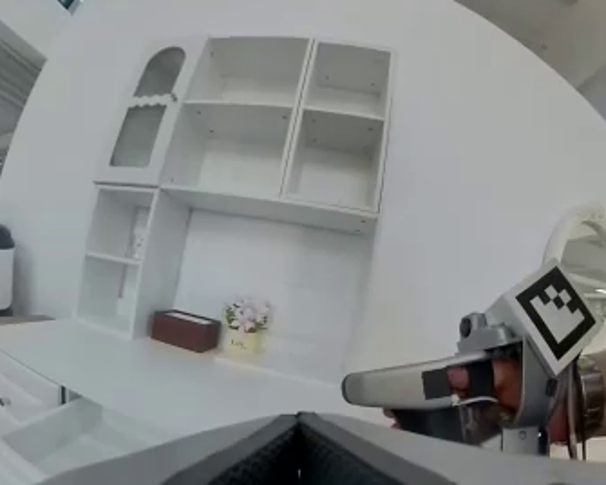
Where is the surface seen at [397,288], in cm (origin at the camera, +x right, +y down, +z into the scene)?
(34.6, 16.5, 96.1)

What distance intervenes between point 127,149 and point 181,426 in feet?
3.056

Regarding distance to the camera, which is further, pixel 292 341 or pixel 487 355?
pixel 292 341

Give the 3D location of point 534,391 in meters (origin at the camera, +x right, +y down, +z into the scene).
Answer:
(0.146, 0.088, 0.125)

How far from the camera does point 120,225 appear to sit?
3.232 ft

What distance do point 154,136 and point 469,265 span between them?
1.250m

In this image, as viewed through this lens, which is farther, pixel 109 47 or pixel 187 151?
pixel 109 47

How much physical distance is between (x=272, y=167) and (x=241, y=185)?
141 mm

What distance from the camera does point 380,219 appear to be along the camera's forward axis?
77.1 cm

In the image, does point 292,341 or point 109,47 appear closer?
point 292,341

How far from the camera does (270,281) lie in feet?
3.266

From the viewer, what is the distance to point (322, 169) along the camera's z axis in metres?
1.052

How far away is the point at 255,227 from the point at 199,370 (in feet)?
1.846

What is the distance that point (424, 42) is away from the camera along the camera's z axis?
1.159 metres

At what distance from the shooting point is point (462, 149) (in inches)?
41.18

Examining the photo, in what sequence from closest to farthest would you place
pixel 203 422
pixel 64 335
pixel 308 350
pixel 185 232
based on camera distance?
pixel 203 422 → pixel 64 335 → pixel 308 350 → pixel 185 232

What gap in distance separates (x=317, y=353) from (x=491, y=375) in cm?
84.5

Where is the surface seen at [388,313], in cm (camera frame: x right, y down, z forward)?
(31.1, 25.6, 94.6)

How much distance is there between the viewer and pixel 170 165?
2.878 feet

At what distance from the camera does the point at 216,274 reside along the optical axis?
101.7 cm

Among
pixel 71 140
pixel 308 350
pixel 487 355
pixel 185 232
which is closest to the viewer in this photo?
pixel 487 355

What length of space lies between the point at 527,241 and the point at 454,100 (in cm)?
68.5

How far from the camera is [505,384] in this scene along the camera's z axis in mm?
147
